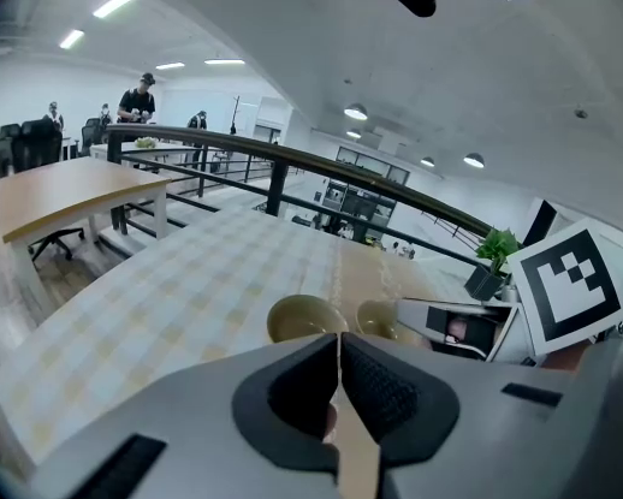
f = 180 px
How far is it from the smaller bowl located at (375, 319) over to the larger bowl located at (304, 319)?
The distance is about 5.4 inches.

Give the depth of the larger bowl located at (304, 319) relative to the camera.
11.2 inches or so.

How far apart, point to point, are pixel (301, 237) and pixel (425, 280)?
approx 18.2 inches

how far pixel (423, 304) from pixel (182, 265)
roughly 16.5 inches

Seen from the camera, which is farther off, the smaller bowl located at (375, 319) or pixel (301, 237)?
I'd go with pixel (301, 237).

So which is further, pixel (493, 275) or pixel (182, 265)?
Pixel (493, 275) is more distant.

